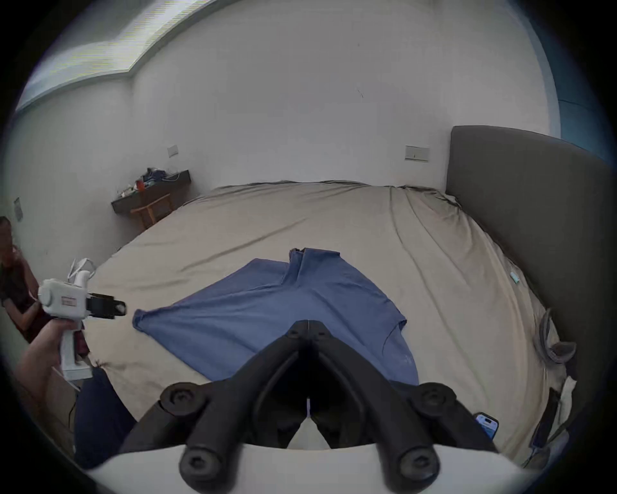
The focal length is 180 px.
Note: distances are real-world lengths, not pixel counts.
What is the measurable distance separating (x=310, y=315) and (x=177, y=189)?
5.681ft

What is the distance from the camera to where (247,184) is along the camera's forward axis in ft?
4.686

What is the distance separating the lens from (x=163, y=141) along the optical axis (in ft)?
4.347

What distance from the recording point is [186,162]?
143.5 centimetres

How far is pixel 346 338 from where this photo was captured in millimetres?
323

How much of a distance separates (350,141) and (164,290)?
51.19 inches

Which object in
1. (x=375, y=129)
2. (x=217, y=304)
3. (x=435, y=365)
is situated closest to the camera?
(x=435, y=365)

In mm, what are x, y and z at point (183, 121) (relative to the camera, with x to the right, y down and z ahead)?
(-1170, -1180, 1183)

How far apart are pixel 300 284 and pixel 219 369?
279 millimetres

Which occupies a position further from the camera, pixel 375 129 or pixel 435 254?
pixel 375 129

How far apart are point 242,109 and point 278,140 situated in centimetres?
40.1

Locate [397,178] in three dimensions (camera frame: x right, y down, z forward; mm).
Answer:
(635, -491, 1151)

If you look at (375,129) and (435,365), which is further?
(375,129)

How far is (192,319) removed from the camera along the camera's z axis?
1.201 ft

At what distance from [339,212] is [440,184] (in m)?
0.918

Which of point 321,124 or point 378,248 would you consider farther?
point 321,124

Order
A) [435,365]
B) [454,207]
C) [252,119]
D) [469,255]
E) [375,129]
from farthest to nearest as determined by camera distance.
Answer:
[252,119] > [375,129] > [454,207] > [469,255] > [435,365]

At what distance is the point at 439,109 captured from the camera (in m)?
0.777

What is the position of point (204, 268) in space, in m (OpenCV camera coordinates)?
(-0.338, 0.069, 0.533)

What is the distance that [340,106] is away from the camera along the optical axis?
38.12 inches

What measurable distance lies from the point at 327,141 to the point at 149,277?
1.271m

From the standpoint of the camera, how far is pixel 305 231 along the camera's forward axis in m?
0.692

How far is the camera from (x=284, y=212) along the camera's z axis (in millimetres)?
855
